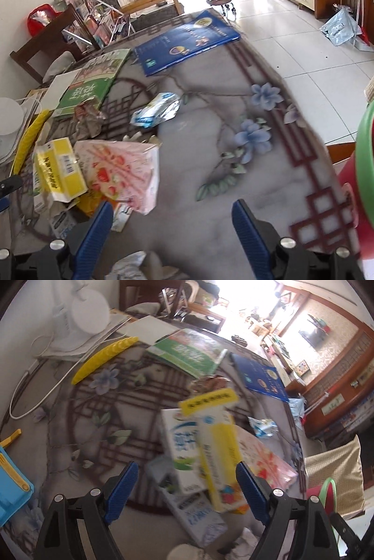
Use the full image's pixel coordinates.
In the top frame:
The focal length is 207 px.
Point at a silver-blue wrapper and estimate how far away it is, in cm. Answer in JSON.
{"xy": [156, 110], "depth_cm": 34.1}
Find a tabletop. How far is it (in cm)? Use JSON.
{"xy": [241, 174], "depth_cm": 26.5}
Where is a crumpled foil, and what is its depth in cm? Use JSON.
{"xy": [89, 119], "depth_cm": 37.1}
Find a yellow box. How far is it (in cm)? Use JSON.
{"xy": [61, 167], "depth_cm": 26.1}
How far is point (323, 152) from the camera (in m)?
0.234
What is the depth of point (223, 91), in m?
0.354
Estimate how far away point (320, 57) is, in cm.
124.7
